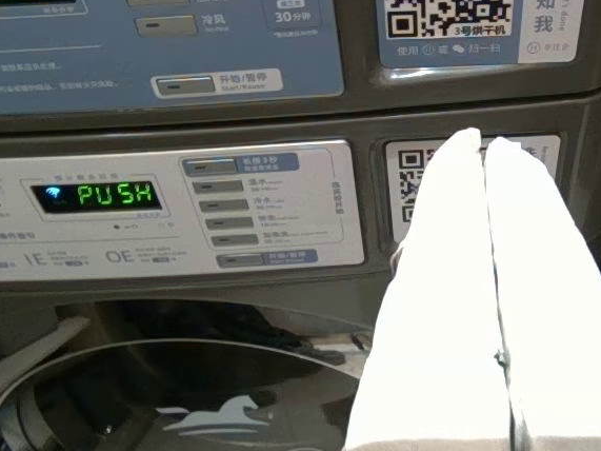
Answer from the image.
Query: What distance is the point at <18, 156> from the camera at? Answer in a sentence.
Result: Its depth is about 0.404 meters.
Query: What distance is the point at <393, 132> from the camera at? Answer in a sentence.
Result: Its depth is about 0.370 meters.
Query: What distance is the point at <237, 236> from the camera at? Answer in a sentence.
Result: Its depth is about 0.432 meters.
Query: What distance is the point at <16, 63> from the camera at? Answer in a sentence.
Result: Its depth is about 0.355 meters.
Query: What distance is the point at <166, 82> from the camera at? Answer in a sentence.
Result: Its depth is about 0.351 meters.
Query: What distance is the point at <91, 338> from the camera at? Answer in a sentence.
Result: Its depth is about 0.559 meters.
